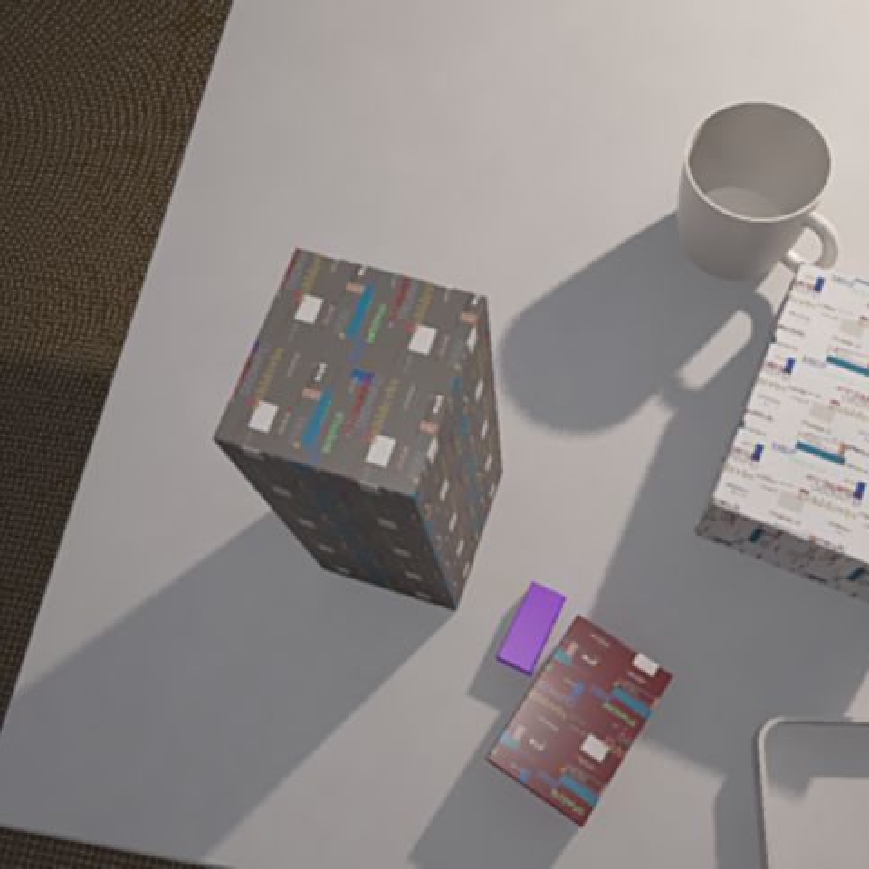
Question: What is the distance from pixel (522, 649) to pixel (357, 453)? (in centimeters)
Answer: 23.0

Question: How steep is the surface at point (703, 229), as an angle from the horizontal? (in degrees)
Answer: 87

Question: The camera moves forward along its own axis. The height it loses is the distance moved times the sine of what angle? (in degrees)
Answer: 68

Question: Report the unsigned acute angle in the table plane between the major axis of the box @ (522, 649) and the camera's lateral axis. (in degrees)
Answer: 63

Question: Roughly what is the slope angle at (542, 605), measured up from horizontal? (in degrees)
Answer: 0

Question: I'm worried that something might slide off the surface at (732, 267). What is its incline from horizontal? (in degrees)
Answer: 81

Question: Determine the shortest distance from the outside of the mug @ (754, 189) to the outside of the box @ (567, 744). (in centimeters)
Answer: 24.9

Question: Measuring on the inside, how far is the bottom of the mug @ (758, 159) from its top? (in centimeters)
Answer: 8.1

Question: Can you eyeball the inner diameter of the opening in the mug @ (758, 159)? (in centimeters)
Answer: 8.6

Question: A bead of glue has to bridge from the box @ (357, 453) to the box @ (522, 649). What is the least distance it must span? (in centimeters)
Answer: 3.4

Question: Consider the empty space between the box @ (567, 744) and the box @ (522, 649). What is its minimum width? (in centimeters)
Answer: 0.6

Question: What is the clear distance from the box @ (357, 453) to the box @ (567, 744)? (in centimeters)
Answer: 6.4

